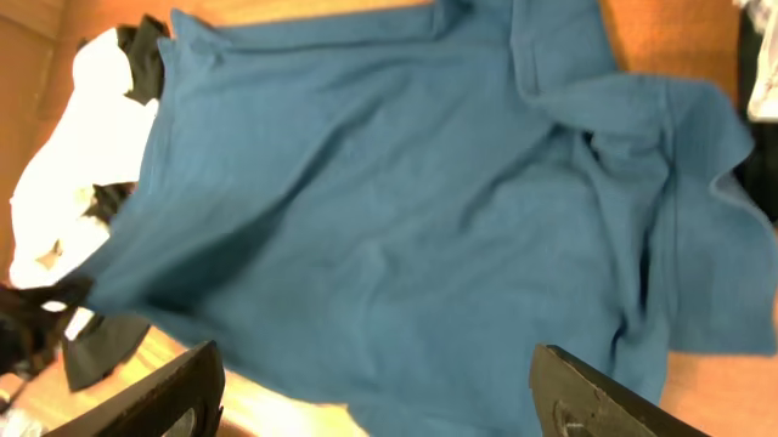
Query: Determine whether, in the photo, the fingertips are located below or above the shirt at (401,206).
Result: The fingertips appear below the shirt at (401,206) in the photo.
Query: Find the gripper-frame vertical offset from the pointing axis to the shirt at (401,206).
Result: It's 87 mm down.
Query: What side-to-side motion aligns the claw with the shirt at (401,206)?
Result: Roughly 15 mm to the right.
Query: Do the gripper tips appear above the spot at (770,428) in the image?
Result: Yes.
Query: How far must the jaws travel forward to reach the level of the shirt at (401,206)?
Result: Approximately 302 mm.
